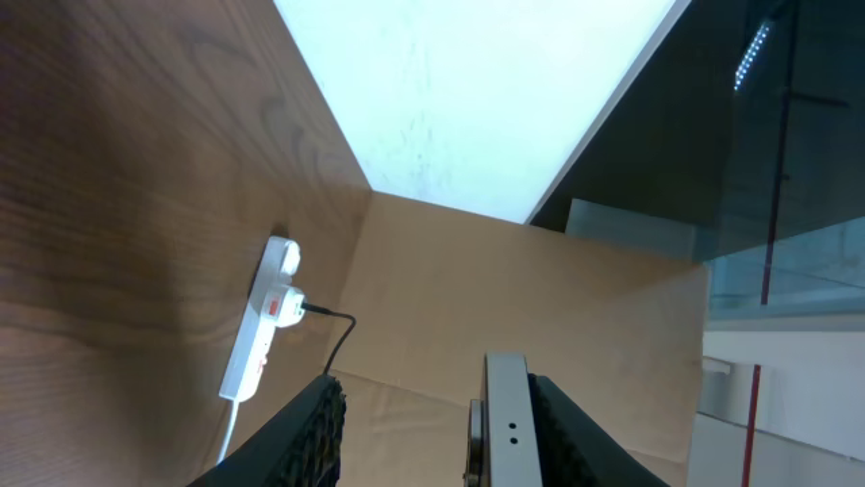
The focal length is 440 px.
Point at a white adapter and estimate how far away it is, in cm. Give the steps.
Pixel: (275, 310)
Edges: (246, 400), (295, 242)
Apparent span = √((295 - 246)² + (400 - 242)²) = 165 px
Actual span ≈ 20.6 cm
Distance from the camera = focal length × actual span / apparent span = 440 × 20.6 / 165 = 54.9 cm
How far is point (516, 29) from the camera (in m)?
0.40
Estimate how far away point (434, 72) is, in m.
0.50
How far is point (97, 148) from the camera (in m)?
0.28
